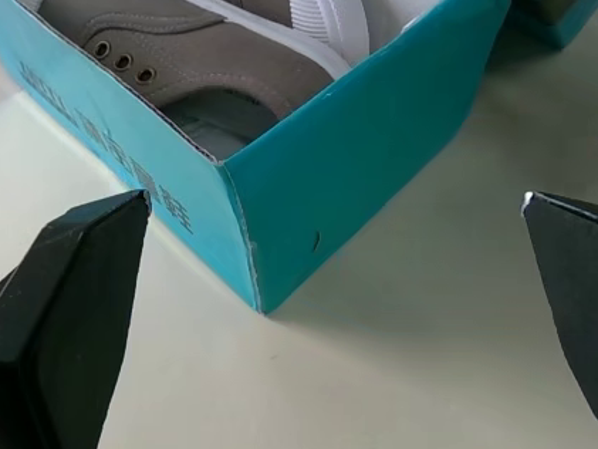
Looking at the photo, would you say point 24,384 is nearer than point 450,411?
Yes

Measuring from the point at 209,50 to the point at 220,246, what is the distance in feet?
0.263

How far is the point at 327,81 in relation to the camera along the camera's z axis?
0.665 ft

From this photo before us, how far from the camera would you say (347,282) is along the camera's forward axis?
217mm

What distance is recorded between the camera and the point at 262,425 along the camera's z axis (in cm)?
18.7

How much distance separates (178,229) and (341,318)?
7.1cm

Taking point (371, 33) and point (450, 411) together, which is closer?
point (450, 411)

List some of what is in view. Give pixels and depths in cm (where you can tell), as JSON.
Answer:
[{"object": "shoes", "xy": [198, 19], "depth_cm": 21.9}, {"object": "box", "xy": [362, 161]}]

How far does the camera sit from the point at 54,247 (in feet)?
0.239

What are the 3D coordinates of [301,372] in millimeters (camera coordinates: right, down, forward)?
(1, 51, 196)

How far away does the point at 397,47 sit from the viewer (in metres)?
0.166

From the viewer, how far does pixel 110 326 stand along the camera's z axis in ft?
0.273

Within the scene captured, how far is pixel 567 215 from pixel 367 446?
0.385 ft

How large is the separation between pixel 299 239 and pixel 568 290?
0.108 m

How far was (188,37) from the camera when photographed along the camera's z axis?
0.217 meters

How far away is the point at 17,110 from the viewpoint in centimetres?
28.7

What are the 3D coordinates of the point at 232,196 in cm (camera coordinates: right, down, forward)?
(-1.8, -0.8, 15.1)

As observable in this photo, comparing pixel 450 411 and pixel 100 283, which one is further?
pixel 450 411
